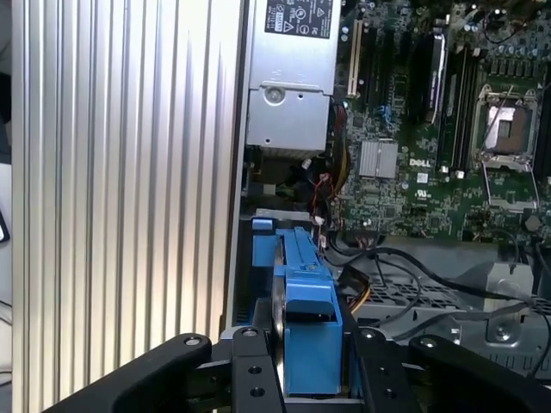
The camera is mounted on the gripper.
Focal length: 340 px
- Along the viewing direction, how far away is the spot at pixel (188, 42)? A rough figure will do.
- Approximately 17 inches.
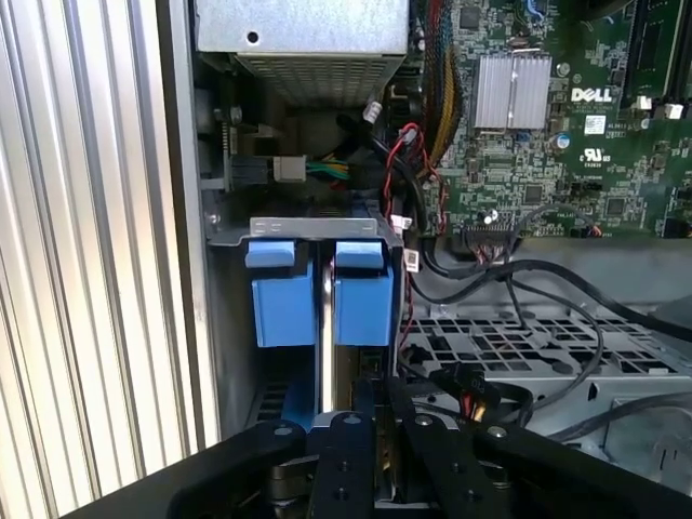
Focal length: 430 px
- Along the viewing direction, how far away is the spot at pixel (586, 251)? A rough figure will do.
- Approximately 12 inches.
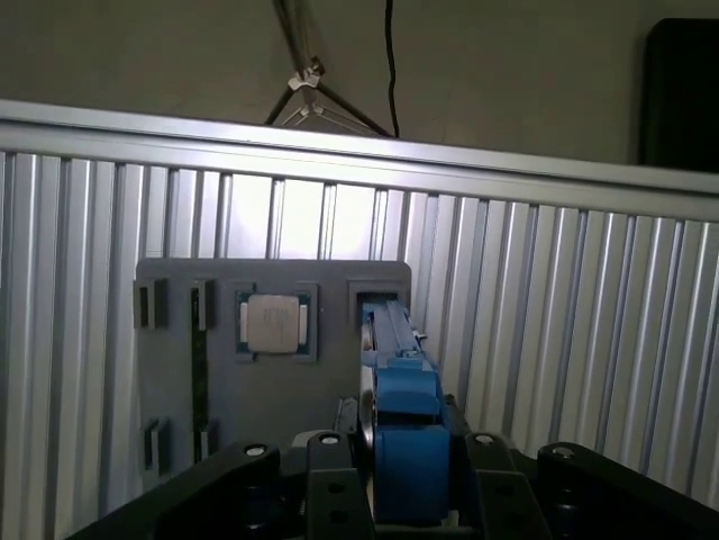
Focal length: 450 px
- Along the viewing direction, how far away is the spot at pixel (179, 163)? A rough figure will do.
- Approximately 13 inches.
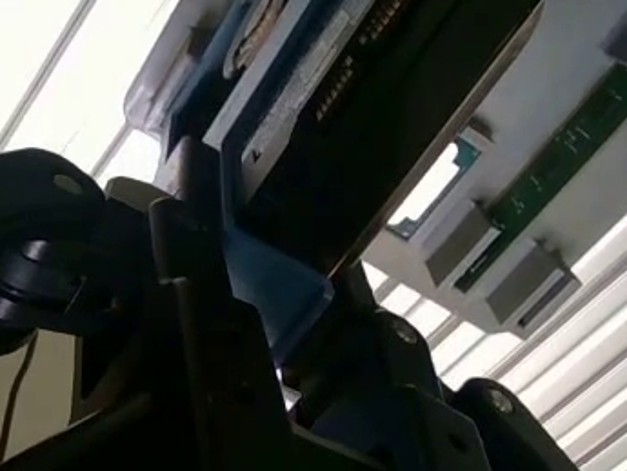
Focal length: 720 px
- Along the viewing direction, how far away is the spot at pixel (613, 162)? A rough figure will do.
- Approximately 12 inches.
